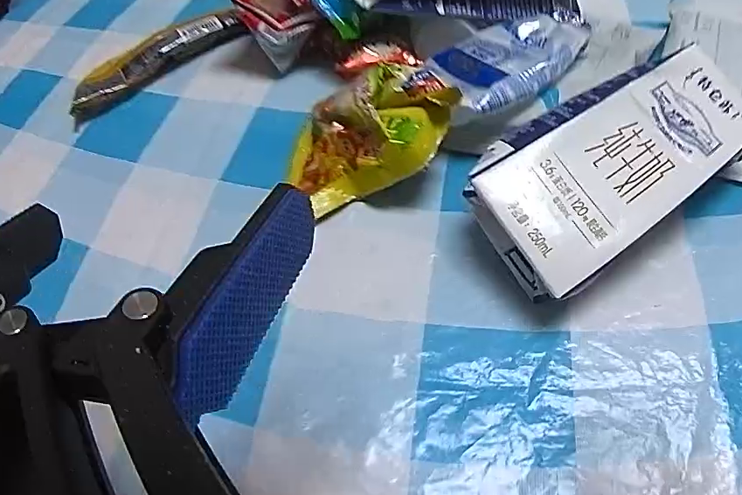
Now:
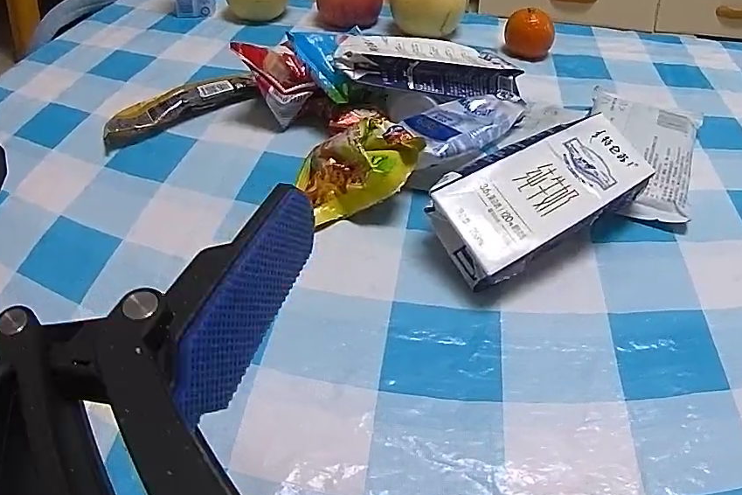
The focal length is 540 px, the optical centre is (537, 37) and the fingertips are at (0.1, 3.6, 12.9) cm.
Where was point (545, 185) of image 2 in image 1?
[630, 155]
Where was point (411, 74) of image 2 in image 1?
out of view
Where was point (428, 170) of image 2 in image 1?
[467, 129]
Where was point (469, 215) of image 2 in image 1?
[527, 210]
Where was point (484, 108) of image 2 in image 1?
[538, 36]
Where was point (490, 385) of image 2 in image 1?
[559, 442]
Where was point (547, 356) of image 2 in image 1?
[631, 394]
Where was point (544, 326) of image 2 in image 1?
[626, 350]
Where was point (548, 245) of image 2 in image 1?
[635, 243]
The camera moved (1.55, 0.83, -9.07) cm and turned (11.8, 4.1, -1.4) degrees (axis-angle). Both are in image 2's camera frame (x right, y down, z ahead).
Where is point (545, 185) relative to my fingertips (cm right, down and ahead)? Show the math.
In image 1: (630, 155)
Lens distortion: small
Without the rotation = (630, 155) rotated by (-11.8, -4.1, 1.4) degrees = (591, 279)
Disparity in y = 279 - 185 = 94 px
Pixels from centre = 279 - 37 = 242 px
Depth = (focal length * move down - pixels from centre * move ahead) / disparity = (540 * 0.83 - 242 * (-9.07)) / 94 = (448.2 - (-2194.94)) / 94 = 2643.14 / 94 = 28.1 cm
Right of the camera: about 0.4 cm
Down from the camera: about 7.9 cm
Offset = (right, down, depth) - fingertips = (0.4, 7.9, 28.1) - (0.1, 3.6, 12.9) = (0.3, 4.3, 15.2) cm
Would closing now pinch that exact spot? no
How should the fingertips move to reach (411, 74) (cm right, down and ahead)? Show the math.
In image 1: out of view, so can't triangulate
Estimated depth: about 37.8 cm
Right of the camera: about -9.0 cm
Down from the camera: about 2.7 cm
Offset = (right, down, depth) - fingertips = (-9.0, 2.7, 37.8) - (0.1, 3.6, 12.9) = (-9.1, -0.9, 24.9) cm
Would closing now pinch that exact spot? no
